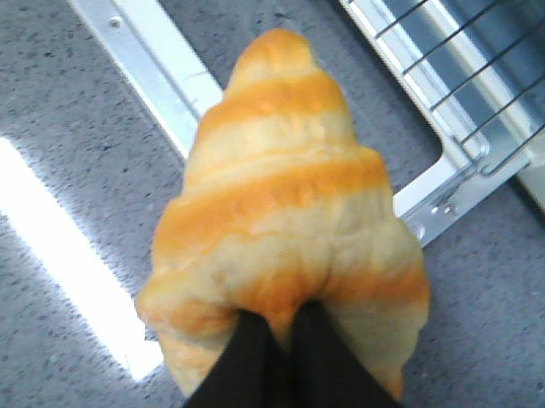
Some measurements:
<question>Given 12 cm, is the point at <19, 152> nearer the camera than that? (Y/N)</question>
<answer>N</answer>
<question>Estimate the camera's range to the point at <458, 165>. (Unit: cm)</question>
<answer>29.3 cm</answer>
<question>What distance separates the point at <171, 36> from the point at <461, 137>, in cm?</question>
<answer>17.7 cm</answer>
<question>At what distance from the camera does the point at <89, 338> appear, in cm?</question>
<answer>28.7 cm</answer>
